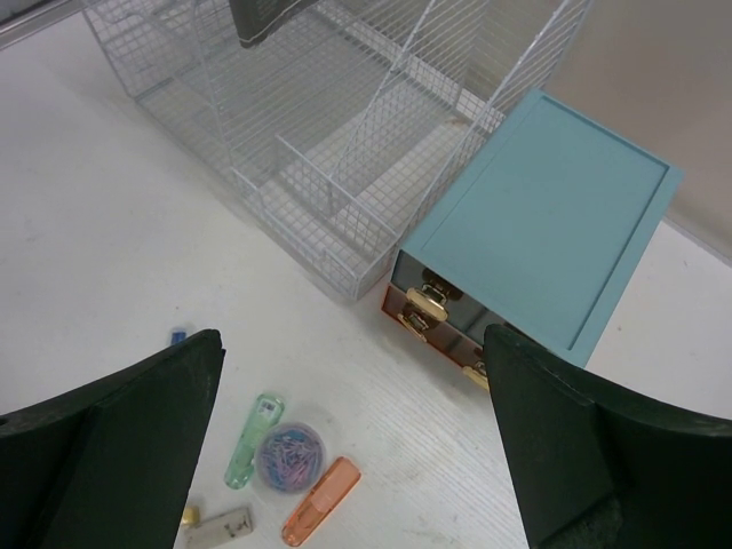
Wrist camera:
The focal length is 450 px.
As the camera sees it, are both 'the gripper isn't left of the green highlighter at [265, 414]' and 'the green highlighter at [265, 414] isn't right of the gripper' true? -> yes
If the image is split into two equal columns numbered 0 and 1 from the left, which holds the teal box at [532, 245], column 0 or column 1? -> column 1
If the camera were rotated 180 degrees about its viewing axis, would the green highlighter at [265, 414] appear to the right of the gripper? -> yes
